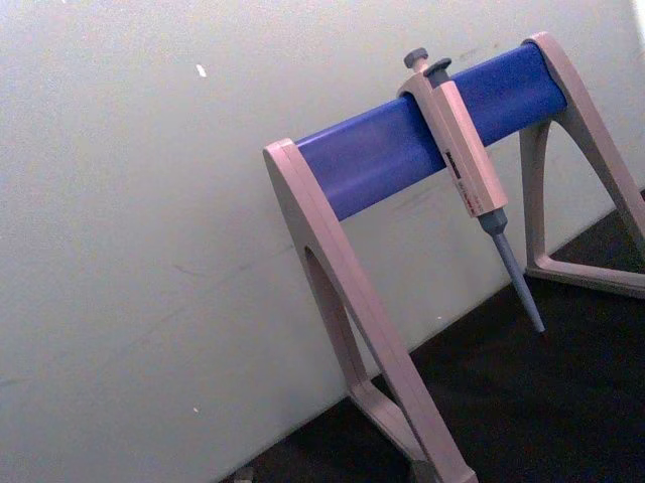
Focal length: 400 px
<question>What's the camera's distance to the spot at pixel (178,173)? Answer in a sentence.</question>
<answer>The depth is 13.9in.</answer>
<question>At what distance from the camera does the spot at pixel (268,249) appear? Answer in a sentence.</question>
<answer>It's roughly 15.1in from the lens.</answer>
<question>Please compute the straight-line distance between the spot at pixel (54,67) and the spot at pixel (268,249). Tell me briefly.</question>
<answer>Looks like 9.0in.</answer>
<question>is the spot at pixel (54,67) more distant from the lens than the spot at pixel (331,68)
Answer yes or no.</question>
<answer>no</answer>
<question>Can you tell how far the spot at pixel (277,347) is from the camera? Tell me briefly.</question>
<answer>Maybe 15.7in.</answer>
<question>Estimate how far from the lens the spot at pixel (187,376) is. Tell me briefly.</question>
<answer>Roughly 14.8in from the viewpoint.</answer>
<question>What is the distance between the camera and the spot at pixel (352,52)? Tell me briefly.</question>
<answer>Around 15.4in.</answer>
